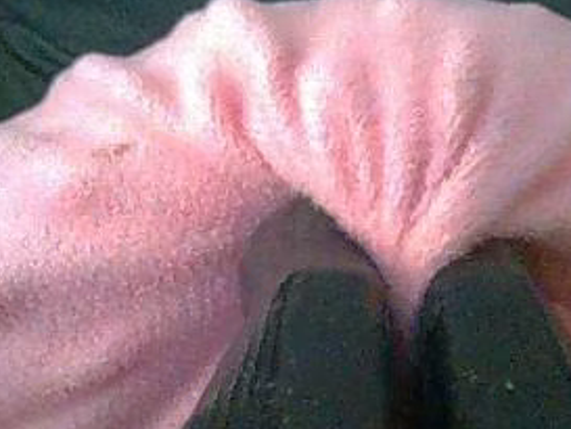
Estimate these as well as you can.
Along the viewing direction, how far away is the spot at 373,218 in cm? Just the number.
9
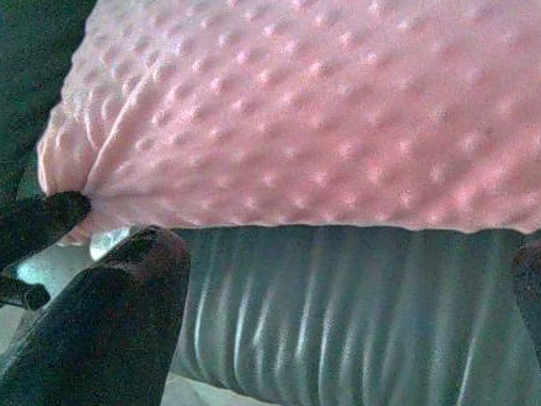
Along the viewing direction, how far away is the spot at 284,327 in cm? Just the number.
31
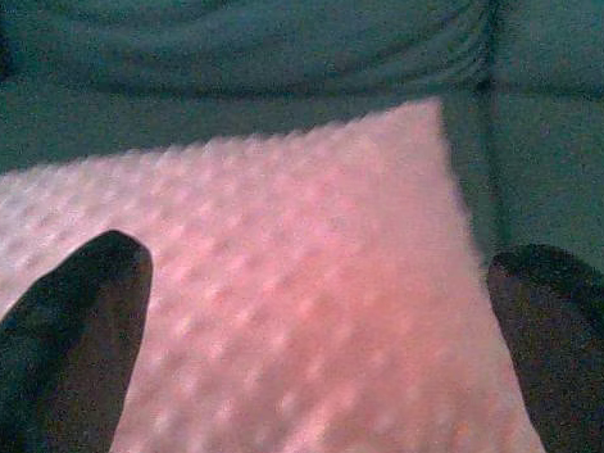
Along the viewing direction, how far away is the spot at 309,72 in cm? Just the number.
48
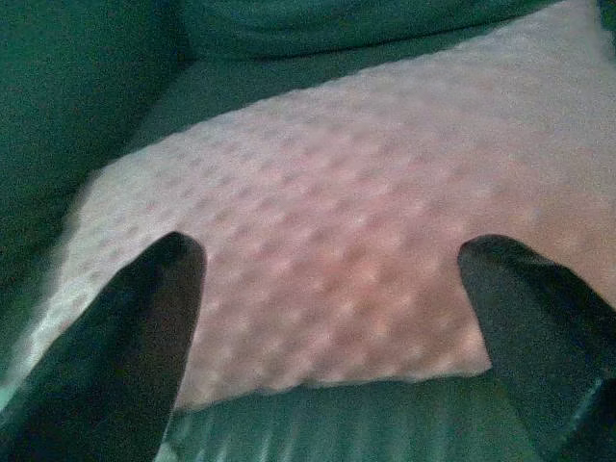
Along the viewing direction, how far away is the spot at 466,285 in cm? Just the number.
10
